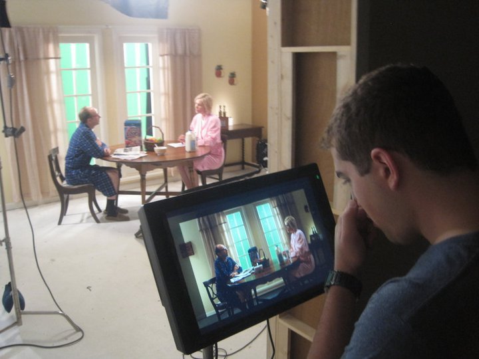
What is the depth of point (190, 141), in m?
5.445
